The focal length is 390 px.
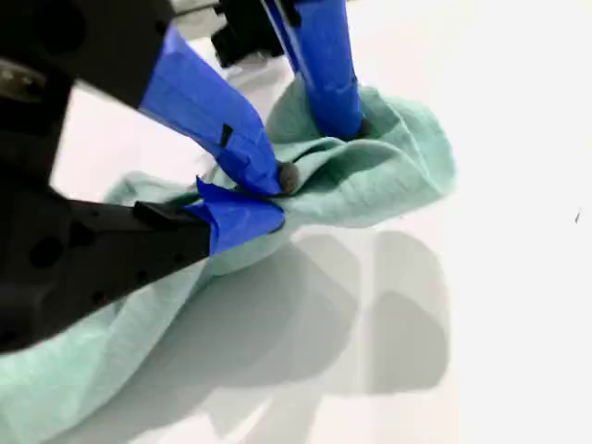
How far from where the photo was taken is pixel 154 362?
0.198m

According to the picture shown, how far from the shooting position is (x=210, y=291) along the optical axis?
0.725 ft

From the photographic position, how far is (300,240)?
230 mm
